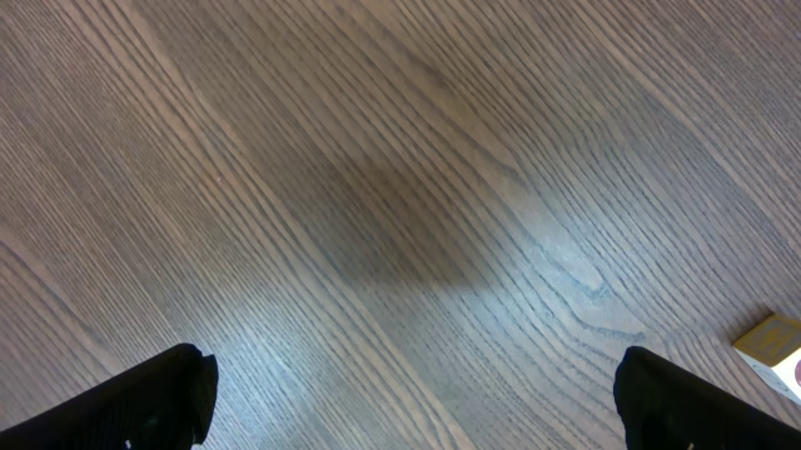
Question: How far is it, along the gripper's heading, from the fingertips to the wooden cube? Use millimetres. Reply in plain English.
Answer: 90 millimetres in the pointing direction.

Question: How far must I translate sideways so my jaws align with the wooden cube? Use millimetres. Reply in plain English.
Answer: About 191 millimetres right.

